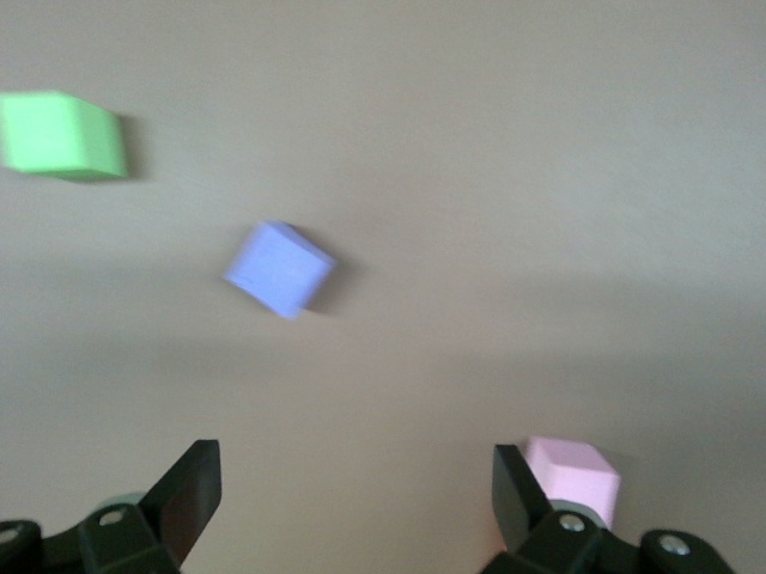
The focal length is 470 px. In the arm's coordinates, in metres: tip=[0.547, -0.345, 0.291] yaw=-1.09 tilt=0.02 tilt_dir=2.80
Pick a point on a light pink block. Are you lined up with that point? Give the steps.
Light pink block: pixel (576, 470)
Going straight down, the gripper lands at: (380, 326)
Error right in the image ≈ 0.171 m
Error up in the image ≈ -0.121 m
Image right, in the arm's axes = (cos(yaw), sin(yaw)) = (cos(-1.09), sin(-1.09)) = (0.462, -0.887)
Image up, in the arm's axes = (-sin(yaw), cos(yaw)) = (0.887, 0.462)
Move = error right · image right + error up · image up = 0.171 · (0.462, -0.887) + (-0.121) · (0.887, 0.462) = (-0.028, -0.208) m
Target = tip + move = (0.547, -0.345) + (-0.028, -0.208) = (0.519, -0.553) m
Distance to move = √((-0.028)² + (-0.208)²) = 0.210 m
Lined up (within 0.02 m)? 0.210 ≥ 0.02, so no
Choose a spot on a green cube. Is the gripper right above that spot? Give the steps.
Green cube: pixel (59, 136)
Going straight down, the gripper lands at: (380, 326)
Error right in the image ≈ -0.257 m
Error up in the image ≈ 0.173 m
Image right, in the arm's axes = (cos(yaw), sin(yaw)) = (cos(-1.09), sin(-1.09)) = (0.462, -0.887)
Image up, in the arm's axes = (-sin(yaw), cos(yaw)) = (0.887, 0.462)
Move = error right · image right + error up · image up = -0.257 · (0.462, -0.887) + 0.173 · (0.887, 0.462) = (0.035, 0.308) m
Target = tip + move = (0.547, -0.345) + (0.035, 0.308) = (0.582, -0.037) m
Distance to move = √(0.035² + 0.308²) = 0.310 m
Lined up (within 0.02 m)? 0.310 ≥ 0.02, so no
